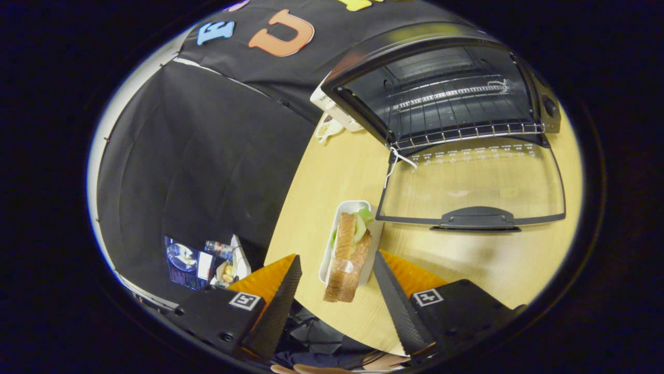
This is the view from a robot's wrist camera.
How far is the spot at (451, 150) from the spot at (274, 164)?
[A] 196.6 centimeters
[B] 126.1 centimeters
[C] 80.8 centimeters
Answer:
[C] 80.8 centimeters
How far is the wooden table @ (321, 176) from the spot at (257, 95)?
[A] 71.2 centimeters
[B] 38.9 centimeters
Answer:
[A] 71.2 centimeters
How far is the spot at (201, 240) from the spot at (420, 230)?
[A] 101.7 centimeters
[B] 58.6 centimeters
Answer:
[A] 101.7 centimeters
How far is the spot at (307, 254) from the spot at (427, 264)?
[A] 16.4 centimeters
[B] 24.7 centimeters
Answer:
[B] 24.7 centimeters
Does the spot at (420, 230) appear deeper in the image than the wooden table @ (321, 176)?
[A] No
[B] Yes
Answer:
[A] No
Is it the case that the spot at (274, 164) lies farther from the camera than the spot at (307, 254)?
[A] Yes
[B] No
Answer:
[A] Yes
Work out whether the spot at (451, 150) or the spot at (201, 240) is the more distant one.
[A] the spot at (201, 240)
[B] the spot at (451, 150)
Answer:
[A] the spot at (201, 240)
